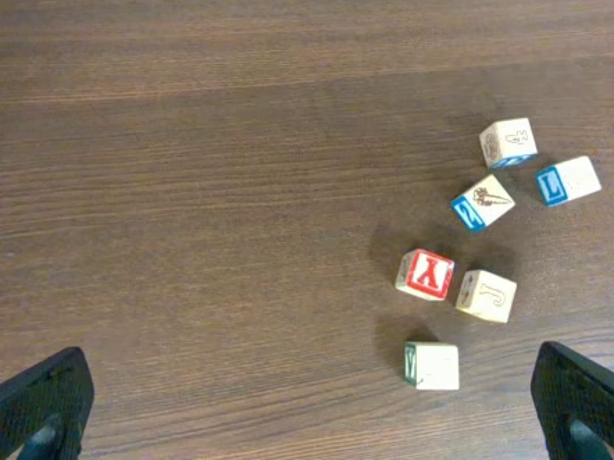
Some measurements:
Is the red-lettered cube seen at (x=427, y=267) too broad to fit between fingers with a 7 cm opening? Answer yes or no.
No
The blue-marked cube seen at (x=568, y=181) is the target. Which way does the red-lettered cube seen at (x=427, y=267) have to move in the image to reach it, right or left?
right
Is the blue-marked cube seen at (x=568, y=181) wider than what fits between fingers that open to 1 cm? Answer yes or no.
Yes
To bring the blue-marked cube seen at (x=568, y=181) to the pale cube seen at (x=429, y=356), should the robot move it toward the left or the right side of the image?
left
